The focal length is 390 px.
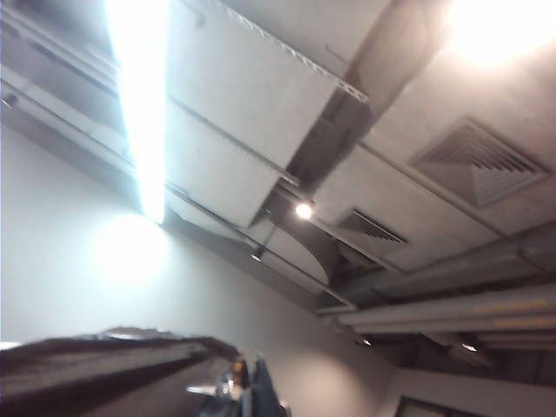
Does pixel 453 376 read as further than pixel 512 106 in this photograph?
Yes

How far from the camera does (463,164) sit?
2.50 meters

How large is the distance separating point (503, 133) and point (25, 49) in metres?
4.66

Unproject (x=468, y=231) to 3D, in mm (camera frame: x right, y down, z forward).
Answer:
(1403, 168, 3032)

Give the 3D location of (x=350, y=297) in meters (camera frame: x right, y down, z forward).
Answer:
(0.783, 1.058, 4.741)

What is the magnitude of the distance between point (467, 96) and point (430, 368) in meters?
3.81

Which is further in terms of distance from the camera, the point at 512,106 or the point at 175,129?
the point at 175,129

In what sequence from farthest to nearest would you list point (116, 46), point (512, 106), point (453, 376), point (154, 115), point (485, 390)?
1. point (453, 376)
2. point (485, 390)
3. point (154, 115)
4. point (116, 46)
5. point (512, 106)

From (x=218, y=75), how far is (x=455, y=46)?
4.094 ft

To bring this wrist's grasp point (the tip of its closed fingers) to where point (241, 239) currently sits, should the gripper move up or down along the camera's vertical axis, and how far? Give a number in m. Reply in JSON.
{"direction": "down", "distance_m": 0.297}

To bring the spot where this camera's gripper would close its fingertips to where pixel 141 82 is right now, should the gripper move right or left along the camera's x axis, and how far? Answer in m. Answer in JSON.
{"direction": "left", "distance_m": 0.946}

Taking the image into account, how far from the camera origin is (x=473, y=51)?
6.222 ft

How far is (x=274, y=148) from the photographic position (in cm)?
263.0

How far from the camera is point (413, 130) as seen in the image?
2.46 m

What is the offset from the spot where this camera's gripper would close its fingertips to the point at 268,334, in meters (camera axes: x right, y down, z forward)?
(-0.193, 1.494, 4.726)

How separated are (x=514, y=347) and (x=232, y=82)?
344.7 centimetres

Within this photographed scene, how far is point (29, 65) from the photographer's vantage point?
4178 mm

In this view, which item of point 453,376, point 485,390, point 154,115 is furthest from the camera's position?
point 453,376

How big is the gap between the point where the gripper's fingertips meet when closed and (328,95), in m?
2.01

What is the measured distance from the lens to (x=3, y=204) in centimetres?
425.9

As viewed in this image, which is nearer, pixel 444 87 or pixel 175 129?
pixel 444 87

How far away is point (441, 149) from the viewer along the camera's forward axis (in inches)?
97.78

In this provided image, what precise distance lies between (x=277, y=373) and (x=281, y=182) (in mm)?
2468

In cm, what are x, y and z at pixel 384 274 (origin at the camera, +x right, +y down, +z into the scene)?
(109.2, 72.2, 435.4)

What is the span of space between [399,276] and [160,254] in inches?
107.86

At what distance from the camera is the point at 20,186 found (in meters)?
4.40

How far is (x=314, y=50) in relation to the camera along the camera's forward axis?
1795mm
